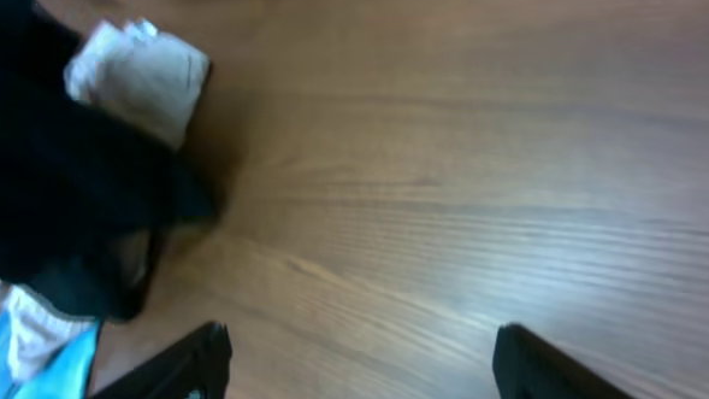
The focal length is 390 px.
<question>Find the depth of the black shorts at (63, 191).
[A] 1.5 inches [B] 7.1 inches [C] 15.6 inches [D] 3.2 inches</question>
<answer>C</answer>
<question>Is the point at (653, 280) nearer the camera than the point at (362, 40) is?
[A] Yes [B] No</question>
<answer>A</answer>
<question>Given the point at (544, 23) and the point at (158, 264), return the one closer to the camera.
[A] the point at (158, 264) [B] the point at (544, 23)</question>
<answer>B</answer>
<question>which of the point at (151, 158) and the point at (414, 391) does the camera see from farther away
[A] the point at (414, 391) [B] the point at (151, 158)</question>
<answer>B</answer>
<question>What's the distance from my viewpoint to the point at (270, 187)?
[A] 70.7 inches [B] 37.7 inches [C] 20.1 inches [D] 132.7 inches</question>
<answer>C</answer>
<question>how far away is the point at (544, 23) from the black shorts at (63, 191)
[A] 20.7 inches [B] 52.2 inches [C] 32.9 inches</question>
<answer>A</answer>
<question>Give me the direct distance from the point at (151, 158) to the point at (158, 264).
[A] 7.0 inches [B] 11.2 inches [C] 17.8 inches</question>
<answer>A</answer>
